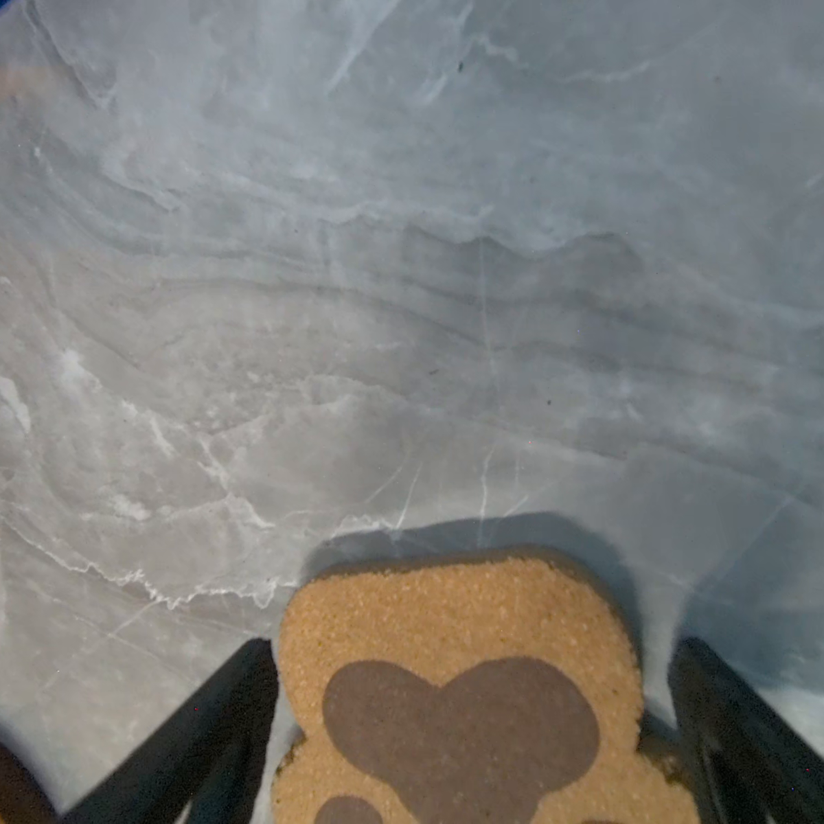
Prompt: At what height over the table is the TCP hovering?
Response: The drop is 1.6cm.

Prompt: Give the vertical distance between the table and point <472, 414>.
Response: Its height is 0.0cm.

